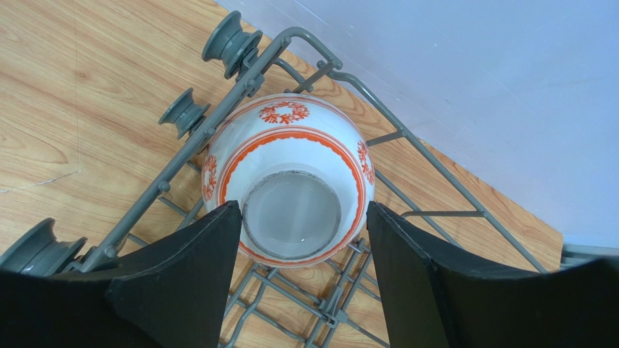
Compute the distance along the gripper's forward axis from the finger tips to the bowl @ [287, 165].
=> about 1.1 cm
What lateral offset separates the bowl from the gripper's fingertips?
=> 0.8 cm to the left
